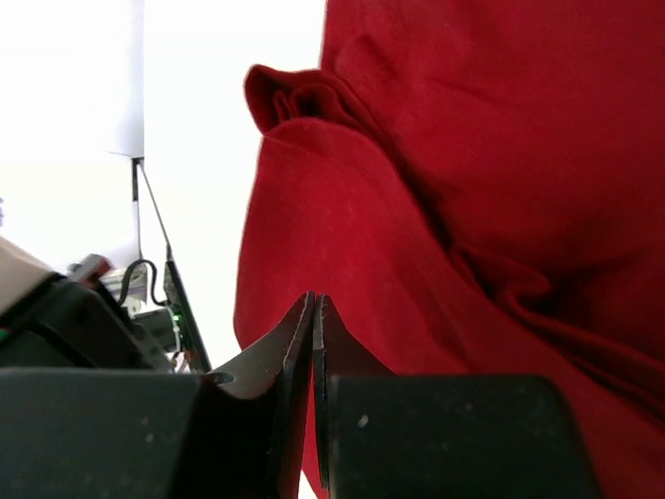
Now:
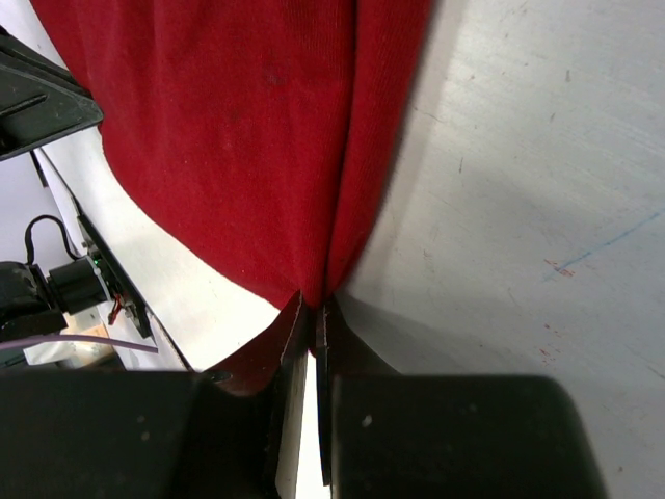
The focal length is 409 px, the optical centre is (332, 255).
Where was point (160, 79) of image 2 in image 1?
hidden
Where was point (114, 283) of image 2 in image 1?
[187, 339]
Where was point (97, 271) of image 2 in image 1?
[175, 326]
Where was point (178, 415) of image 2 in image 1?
on the gripper
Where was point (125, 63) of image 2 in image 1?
hidden
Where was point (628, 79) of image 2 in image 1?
out of view
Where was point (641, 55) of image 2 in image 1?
out of view
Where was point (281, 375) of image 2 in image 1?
on the gripper
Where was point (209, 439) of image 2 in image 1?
on the gripper
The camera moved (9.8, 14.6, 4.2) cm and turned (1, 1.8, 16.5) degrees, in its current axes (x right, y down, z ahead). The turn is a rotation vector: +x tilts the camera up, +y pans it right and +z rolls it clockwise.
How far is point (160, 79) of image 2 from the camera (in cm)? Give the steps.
In image 1: hidden, so can't triangulate
Depth by eye ≈ 15.9 cm
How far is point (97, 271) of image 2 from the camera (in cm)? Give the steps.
In image 1: (175, 326)
Lens distortion: small
Without the rotation = (175, 326) rotated by (-1, -1.8, -16.5) degrees = (188, 378)
Disparity in y = 378 - 271 = 107 px
Pixels from centre = 378 - 255 = 123 px
Depth = (focal length · move down - pixels from centre · move ahead) / disparity = (409 · 14.6 - 123 · 4.2) / 107 = (5971.4 - 516.6) / 107 = 5454.8 / 107 = 51.0 cm
